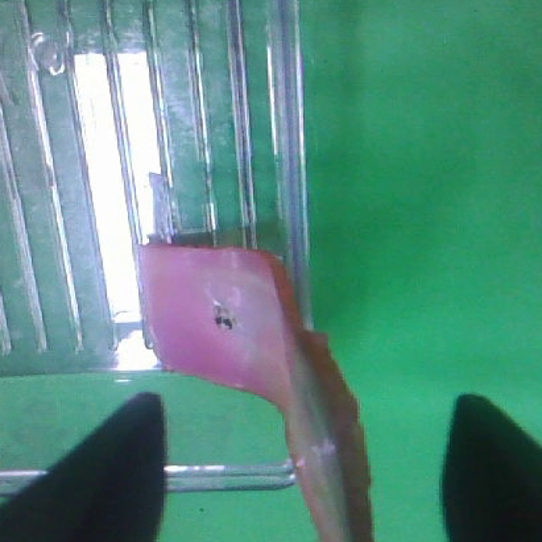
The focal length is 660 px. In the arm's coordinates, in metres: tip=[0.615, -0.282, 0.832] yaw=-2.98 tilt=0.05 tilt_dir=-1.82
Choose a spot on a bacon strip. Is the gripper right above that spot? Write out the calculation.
Bacon strip: pixel (243, 329)
Where the gripper would land: (297, 296)
Offset right in the picture ≈ -0.015 m
Offset up in the picture ≈ -0.006 m
Picture right, in the arm's axes = (cos(yaw), sin(yaw)) = (cos(-2.98), sin(-2.98)) = (-0.987, -0.161)
Picture up, in the arm's axes = (-sin(yaw), cos(yaw)) = (0.161, -0.987)
Move = offset right × picture right + offset up × picture up = -0.015 × (-0.987, -0.161) + (-0.006) × (0.161, -0.987) = (0.014, 0.008) m
Target = tip + move = (0.615, -0.282) + (0.014, 0.008) = (0.629, -0.274) m
Length of the move = √(0.014² + 0.008²) = 0.016 m
Lined up (within 0.02 m)? 0.016 < 0.02, so yes
